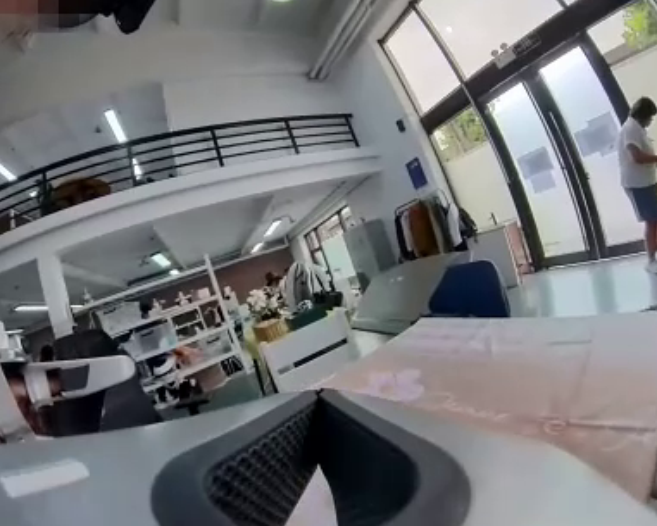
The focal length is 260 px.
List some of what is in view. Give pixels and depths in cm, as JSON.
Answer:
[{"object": "clothed table", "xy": [549, 381], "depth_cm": 34.2}]

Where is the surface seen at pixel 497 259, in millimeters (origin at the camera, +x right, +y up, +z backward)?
(2188, 46, -3042)

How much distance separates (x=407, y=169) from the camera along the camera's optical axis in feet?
13.334

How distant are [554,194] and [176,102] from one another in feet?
18.933

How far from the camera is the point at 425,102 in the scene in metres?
3.702

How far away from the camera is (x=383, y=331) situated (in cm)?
328.1

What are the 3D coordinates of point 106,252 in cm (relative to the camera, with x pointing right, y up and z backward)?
(-415.6, 19.7, -398.1)

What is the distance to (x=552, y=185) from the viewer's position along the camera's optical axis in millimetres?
2561

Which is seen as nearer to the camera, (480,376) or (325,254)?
(480,376)

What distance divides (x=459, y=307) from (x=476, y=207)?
3.050 meters

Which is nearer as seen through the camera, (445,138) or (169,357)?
(169,357)

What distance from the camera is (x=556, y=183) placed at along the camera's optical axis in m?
2.518

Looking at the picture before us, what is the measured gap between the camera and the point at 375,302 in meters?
3.799

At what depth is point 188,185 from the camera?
122.41 inches

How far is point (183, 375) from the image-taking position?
3009mm

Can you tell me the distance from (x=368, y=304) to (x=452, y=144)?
9.151 ft

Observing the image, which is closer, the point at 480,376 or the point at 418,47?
the point at 480,376

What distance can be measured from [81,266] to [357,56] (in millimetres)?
6791
